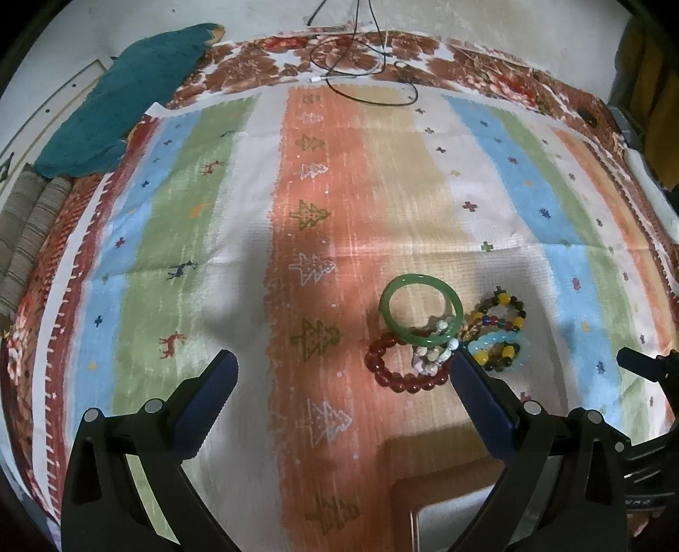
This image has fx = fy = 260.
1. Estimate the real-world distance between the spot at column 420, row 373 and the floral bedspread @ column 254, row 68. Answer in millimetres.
712mm
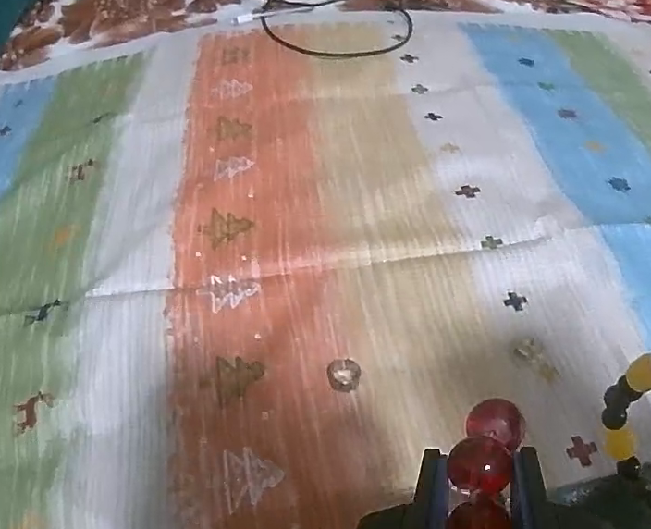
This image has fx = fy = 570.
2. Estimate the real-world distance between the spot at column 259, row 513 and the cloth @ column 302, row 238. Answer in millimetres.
203mm
